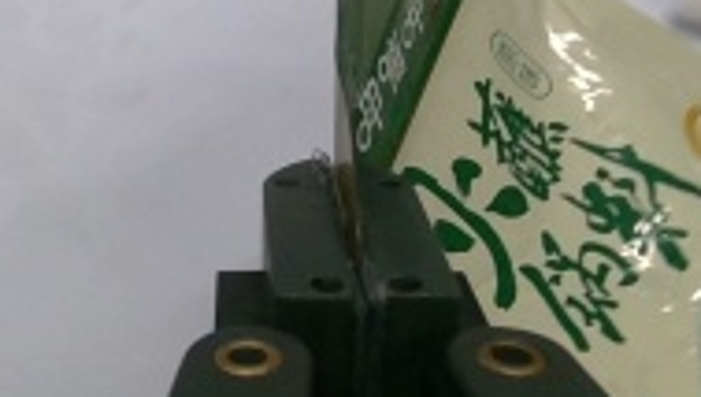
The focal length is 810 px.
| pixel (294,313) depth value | 8 centimetres |
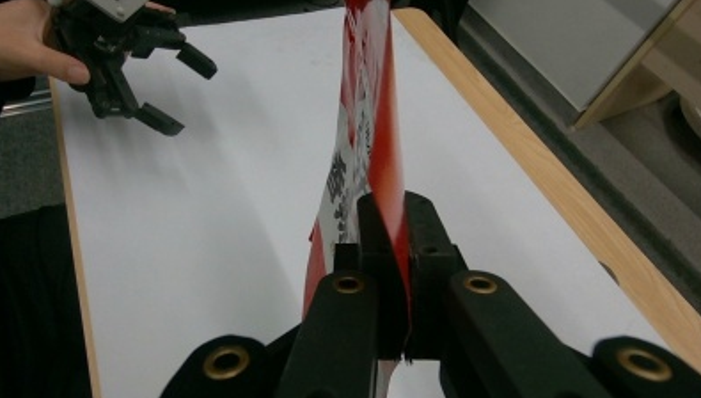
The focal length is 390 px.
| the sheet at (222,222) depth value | 39 centimetres |
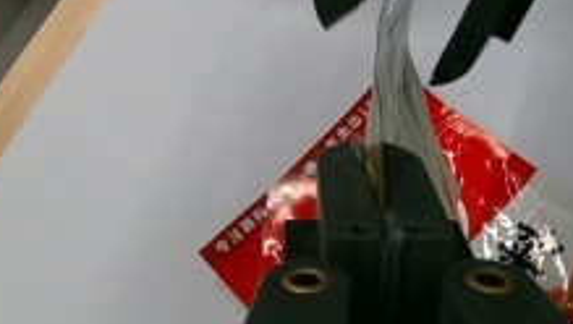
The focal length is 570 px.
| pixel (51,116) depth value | 45 centimetres |
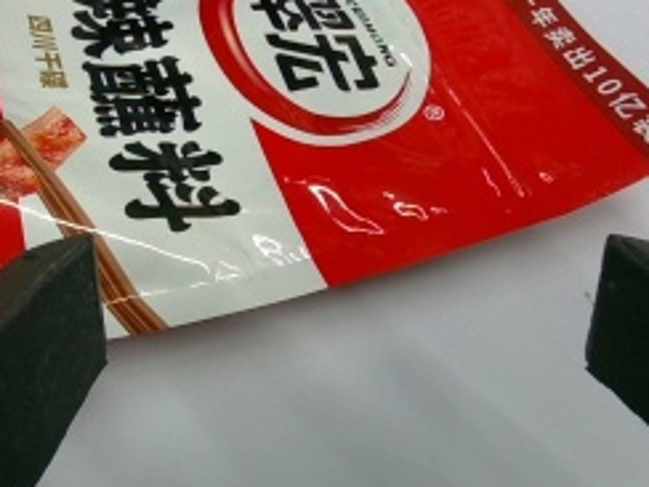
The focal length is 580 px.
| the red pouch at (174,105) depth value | 14 centimetres |
